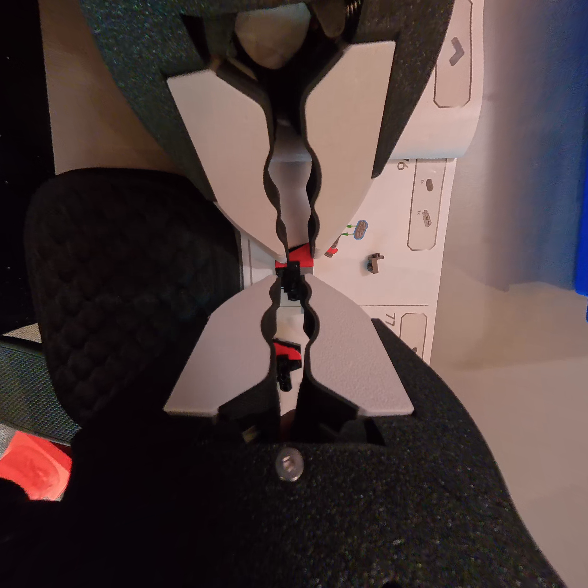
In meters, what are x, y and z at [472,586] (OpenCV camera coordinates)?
(0.026, 0.043, 0.036)

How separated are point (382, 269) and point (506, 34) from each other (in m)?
0.13

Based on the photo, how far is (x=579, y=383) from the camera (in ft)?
0.56

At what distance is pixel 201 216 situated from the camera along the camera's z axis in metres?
0.14

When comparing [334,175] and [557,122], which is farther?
[557,122]

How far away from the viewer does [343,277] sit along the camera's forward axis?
0.16 m

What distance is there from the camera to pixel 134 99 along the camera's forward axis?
2.86 inches

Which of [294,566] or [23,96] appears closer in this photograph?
[294,566]

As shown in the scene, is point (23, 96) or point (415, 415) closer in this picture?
point (415, 415)

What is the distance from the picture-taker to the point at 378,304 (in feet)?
0.54

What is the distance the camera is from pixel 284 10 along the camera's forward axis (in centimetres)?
7.4

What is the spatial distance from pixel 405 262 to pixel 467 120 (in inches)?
3.01

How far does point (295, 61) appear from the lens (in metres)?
0.09

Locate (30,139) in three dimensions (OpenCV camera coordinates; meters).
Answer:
(-0.152, -0.089, 0.143)

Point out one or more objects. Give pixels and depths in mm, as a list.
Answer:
- white instruction sheet (397, 280): 159 mm

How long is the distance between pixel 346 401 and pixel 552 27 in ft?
0.69

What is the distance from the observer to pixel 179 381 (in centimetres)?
7.1

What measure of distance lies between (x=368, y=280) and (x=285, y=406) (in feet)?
0.36
